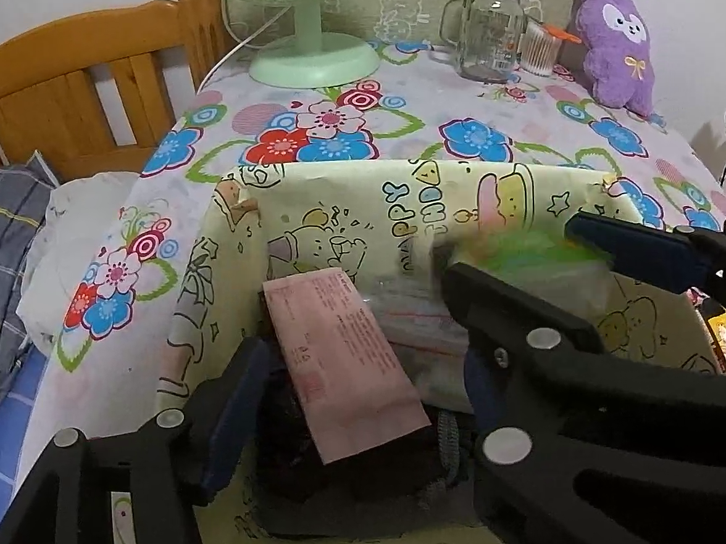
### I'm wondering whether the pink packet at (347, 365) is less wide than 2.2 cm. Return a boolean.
false

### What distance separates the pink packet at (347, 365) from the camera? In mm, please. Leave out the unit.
135

